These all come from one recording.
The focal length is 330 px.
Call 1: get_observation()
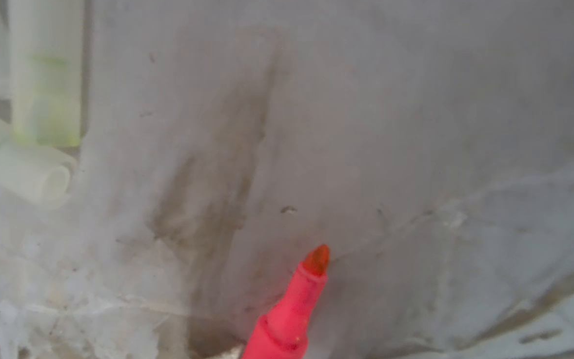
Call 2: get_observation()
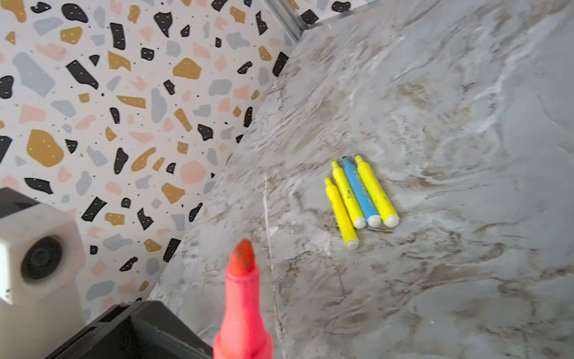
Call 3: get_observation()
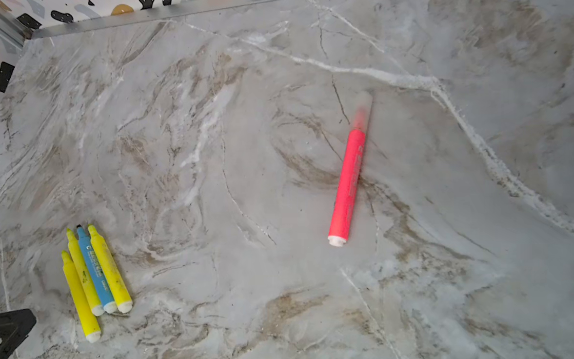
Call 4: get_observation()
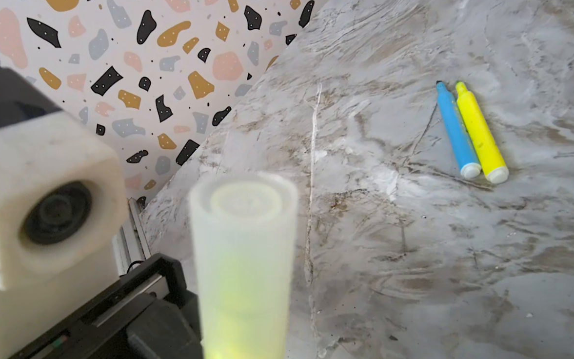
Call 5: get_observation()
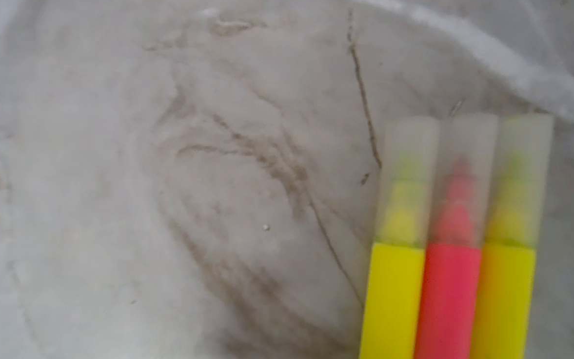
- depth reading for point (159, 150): 0.11 m
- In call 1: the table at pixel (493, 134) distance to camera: 0.08 m
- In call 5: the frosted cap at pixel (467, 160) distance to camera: 0.11 m
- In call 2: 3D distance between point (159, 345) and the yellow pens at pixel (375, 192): 0.30 m
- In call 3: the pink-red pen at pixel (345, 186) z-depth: 0.29 m
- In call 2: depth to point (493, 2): 0.47 m
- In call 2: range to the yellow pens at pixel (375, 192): 0.40 m
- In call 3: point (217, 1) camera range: 0.46 m
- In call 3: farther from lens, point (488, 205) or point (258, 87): Point (258, 87)
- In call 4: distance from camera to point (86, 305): 0.12 m
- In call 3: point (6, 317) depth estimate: 0.24 m
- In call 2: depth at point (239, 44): 0.78 m
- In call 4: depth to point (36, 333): 0.10 m
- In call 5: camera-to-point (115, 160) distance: 0.11 m
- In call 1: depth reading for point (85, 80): 0.08 m
